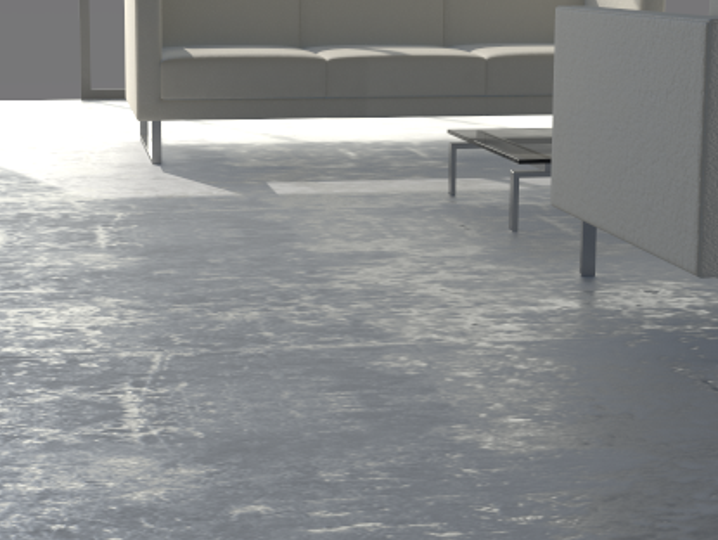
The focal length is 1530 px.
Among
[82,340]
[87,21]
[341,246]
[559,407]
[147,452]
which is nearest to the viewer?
[147,452]

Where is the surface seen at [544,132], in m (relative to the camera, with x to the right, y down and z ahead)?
(0.55, -0.41, 4.56)

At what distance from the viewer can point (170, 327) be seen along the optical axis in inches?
115

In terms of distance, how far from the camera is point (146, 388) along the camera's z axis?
2.50 m

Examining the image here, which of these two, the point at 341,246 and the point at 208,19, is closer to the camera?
the point at 341,246

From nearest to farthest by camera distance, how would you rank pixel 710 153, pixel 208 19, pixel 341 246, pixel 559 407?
pixel 559 407 → pixel 710 153 → pixel 341 246 → pixel 208 19

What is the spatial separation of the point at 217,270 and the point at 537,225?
1016 millimetres

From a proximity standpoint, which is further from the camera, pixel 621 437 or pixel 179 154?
pixel 179 154

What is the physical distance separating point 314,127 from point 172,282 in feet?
10.5

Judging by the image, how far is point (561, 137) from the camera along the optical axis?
3310 millimetres

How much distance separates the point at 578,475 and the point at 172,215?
2.27 m

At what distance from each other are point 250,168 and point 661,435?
302 centimetres

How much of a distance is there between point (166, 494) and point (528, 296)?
1367mm

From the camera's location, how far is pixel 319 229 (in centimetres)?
399

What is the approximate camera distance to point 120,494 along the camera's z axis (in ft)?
6.59

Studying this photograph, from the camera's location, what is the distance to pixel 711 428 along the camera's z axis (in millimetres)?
2330

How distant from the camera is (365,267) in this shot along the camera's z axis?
11.5 ft

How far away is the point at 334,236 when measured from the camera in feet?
12.8

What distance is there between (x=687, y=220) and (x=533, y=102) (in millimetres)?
2820

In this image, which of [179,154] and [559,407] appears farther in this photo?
[179,154]

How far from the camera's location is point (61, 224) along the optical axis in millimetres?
4035

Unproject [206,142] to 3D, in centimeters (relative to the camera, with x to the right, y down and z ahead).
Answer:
(-59, -49, 588)

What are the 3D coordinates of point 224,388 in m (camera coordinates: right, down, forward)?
(-0.22, 0.19, 2.50)
